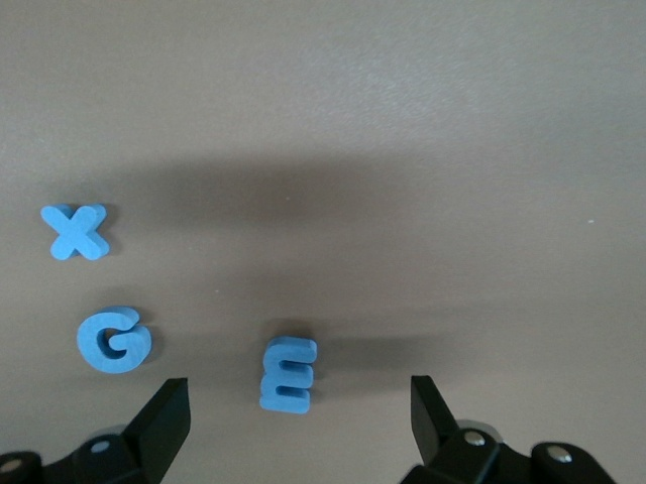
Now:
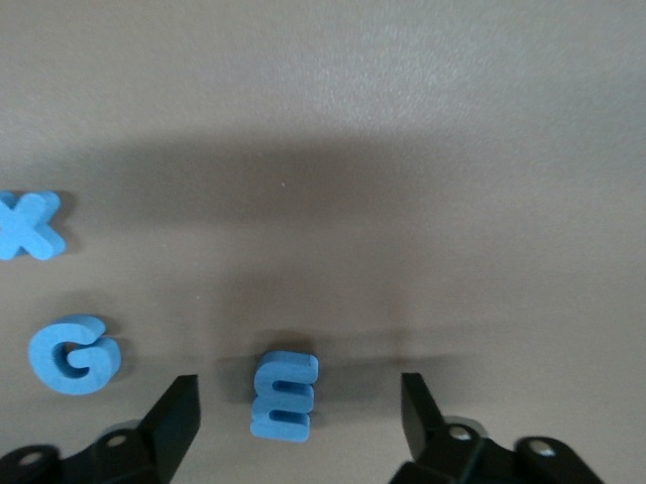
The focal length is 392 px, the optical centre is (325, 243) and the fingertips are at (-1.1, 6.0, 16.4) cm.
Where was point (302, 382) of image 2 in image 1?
[304, 362]
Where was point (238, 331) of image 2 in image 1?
[250, 319]
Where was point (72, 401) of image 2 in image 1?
[110, 379]
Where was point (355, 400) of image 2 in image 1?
[349, 377]
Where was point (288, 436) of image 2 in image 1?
[291, 408]
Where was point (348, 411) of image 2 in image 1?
[343, 387]
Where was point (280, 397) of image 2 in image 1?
[284, 375]
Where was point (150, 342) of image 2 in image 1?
[177, 329]
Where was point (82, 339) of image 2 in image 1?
[121, 326]
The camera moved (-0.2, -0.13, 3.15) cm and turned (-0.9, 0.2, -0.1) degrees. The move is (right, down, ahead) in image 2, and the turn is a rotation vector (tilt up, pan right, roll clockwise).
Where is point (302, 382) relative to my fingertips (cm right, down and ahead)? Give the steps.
In image 1: (304, 362)
Lens distortion: small
Corrected for the turn = (304, 362) rotated by (0.9, -0.2, 0.1) degrees = (303, 355)
Parallax in y = 355 - 382 = -27 px
Pixels from centre = 355 - 243 = 112 px
Depth = (focal length * move down - pixels from centre * move ahead) / parallax = (392 * (-0.13) - 112 * 3.15) / (-27) = (-50.96 - 352.8) / (-27) = -403.76 / (-27) = 15.0 cm
Right of the camera = (x - centre x) * depth / focal length = (302 - 325) * 15.0 / 392 = -0.9 cm
Down from the camera = (y - centre y) * depth / focal length = (382 - 243) * 15.0 / 392 = 5.3 cm
From the fingertips = (right, down, depth) - fingertips = (-0.9, 5.3, 15.0) - (-1.1, 6.0, 16.4) = (0.2, -0.7, -1.4) cm
Between the fingers? yes
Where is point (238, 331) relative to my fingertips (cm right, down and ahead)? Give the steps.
In image 1: (250, 319)
Lens distortion: small
Corrected for the turn = (250, 319) rotated by (0.9, -0.2, 0.1) degrees = (249, 313)
Parallax in y = 313 - 331 = -18 px
Pixels from centre = 313 - 243 = 70 px
Depth = (focal length * move down - pixels from centre * move ahead) / parallax = (392 * (-0.13) - 70 * 3.15) / (-18) = (-50.96 - 220.5) / (-18) = -271.46 / (-18) = 15.1 cm
Right of the camera = (x - centre x) * depth / focal length = (238 - 325) * 15.1 / 392 = -3.4 cm
Down from the camera = (y - centre y) * depth / focal length = (331 - 243) * 15.1 / 392 = 3.4 cm
From the fingertips = (right, down, depth) - fingertips = (-3.4, 3.4, 15.1) - (-1.1, 6.0, 16.4) = (-2.3, -2.6, -1.3) cm
Between the fingers? no
